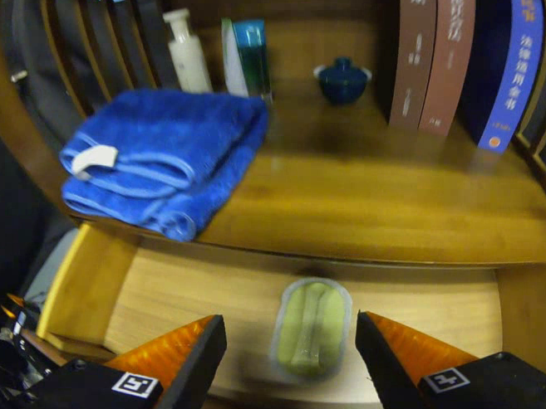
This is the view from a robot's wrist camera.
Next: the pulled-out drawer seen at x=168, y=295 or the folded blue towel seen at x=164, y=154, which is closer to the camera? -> The folded blue towel.
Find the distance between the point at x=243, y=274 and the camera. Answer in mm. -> Approx. 292 mm.
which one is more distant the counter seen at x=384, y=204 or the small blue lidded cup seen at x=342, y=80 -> The small blue lidded cup.
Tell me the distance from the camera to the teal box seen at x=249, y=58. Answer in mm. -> Approx. 289 mm.
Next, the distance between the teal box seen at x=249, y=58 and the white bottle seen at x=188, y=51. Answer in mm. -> Approx. 86 mm.
